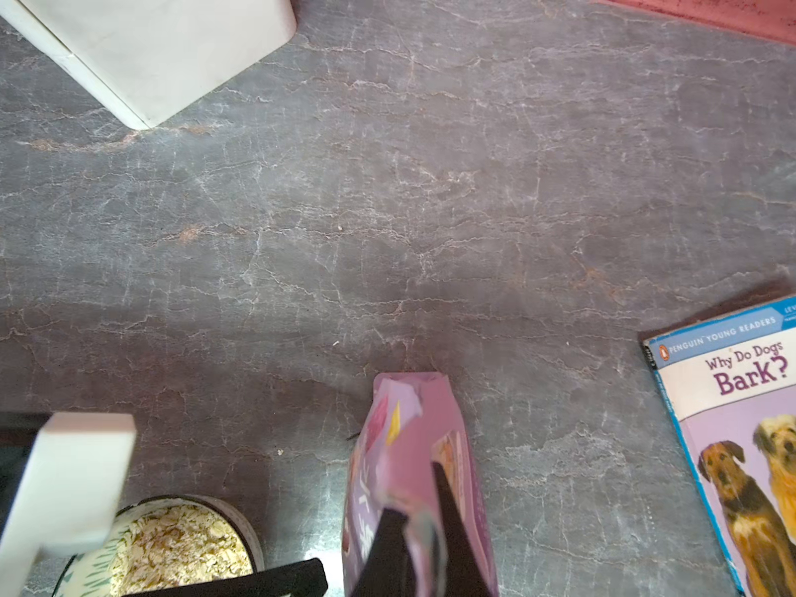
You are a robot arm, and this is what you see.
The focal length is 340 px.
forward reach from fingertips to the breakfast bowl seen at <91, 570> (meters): 0.045
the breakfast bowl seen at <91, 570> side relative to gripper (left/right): left
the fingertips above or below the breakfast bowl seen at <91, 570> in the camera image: above
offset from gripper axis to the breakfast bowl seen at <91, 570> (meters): left: 0.193, down: 0.139
